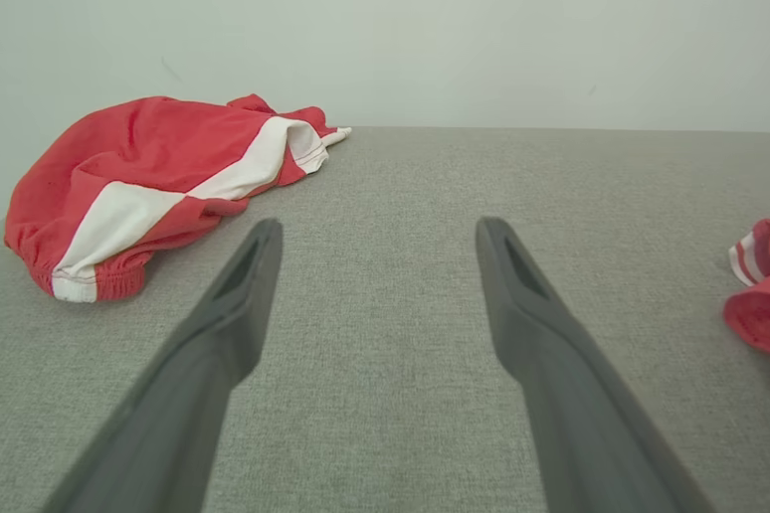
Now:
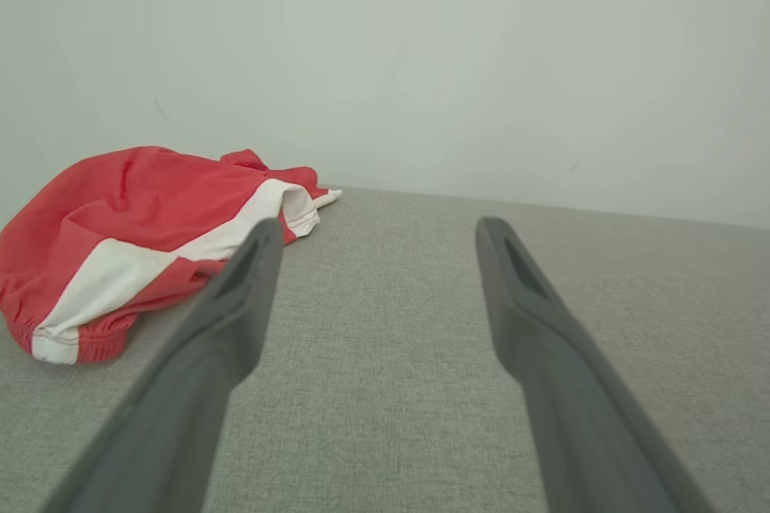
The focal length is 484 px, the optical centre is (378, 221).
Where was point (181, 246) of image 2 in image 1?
[190, 188]
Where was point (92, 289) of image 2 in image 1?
[103, 229]
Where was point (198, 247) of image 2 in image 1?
[207, 189]
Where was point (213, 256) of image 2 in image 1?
[221, 195]
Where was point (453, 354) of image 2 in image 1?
[466, 270]
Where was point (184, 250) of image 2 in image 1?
[193, 191]
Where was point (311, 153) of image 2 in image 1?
[321, 98]
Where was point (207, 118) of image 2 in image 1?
[214, 72]
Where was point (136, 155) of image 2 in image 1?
[141, 106]
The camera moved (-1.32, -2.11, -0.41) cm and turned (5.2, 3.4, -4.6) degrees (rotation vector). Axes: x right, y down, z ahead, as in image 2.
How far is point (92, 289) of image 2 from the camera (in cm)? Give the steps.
Match in image 1: (103, 229)
Lens distortion: small
With the camera's turn undone = (103, 229) rotated by (-5.2, -3.4, 4.6) degrees = (61, 250)
Disparity in y = 250 - 289 = -39 px
Pixels from centre = 250 - 221 = 29 px
Depth = (focal length · move down - pixels from centre · move ahead) / disparity = (484 · (-2.11) - 29 · (-0.41)) / (-39) = (-1021.24 - (-11.89)) / (-39) = -1009.35 / (-39) = 25.9 cm
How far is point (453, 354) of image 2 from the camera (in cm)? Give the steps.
Match in image 1: (466, 270)
Lens distortion: small
With the camera's turn undone = (466, 270) rotated by (-5.2, -3.4, 4.6) degrees = (432, 320)
Disparity in y = 320 - 354 = -34 px
Pixels from centre = 320 - 221 = 99 px
Depth = (focal length · move down - pixels from centre · move ahead) / disparity = (484 · (-2.11) - 99 · (-0.41)) / (-34) = (-1021.24 - (-40.59)) / (-34) = -980.65 / (-34) = 28.8 cm
